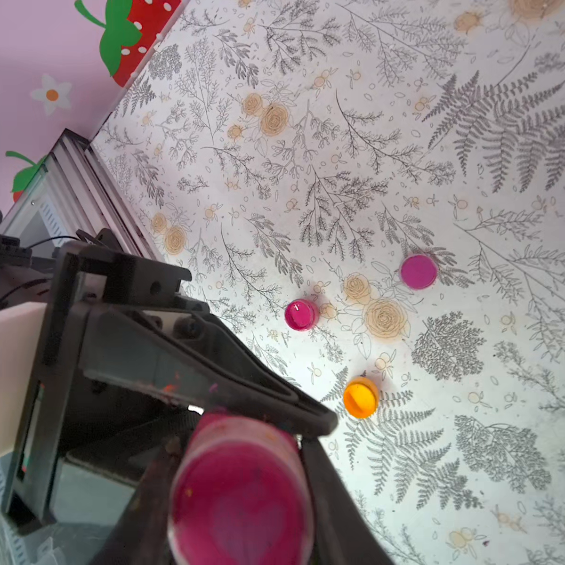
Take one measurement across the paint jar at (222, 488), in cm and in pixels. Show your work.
True size ≈ 3.0 cm
Opposite edges: (172, 488), (308, 488)
Apparent size = 308 - 172 = 136 px
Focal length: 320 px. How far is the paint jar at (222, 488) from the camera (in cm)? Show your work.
Distance = focal length * true size / apparent size = 320 * 3.0 / 136 = 7.1 cm
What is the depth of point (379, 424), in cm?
32.3
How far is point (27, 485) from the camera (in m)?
0.110
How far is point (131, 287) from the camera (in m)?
0.128
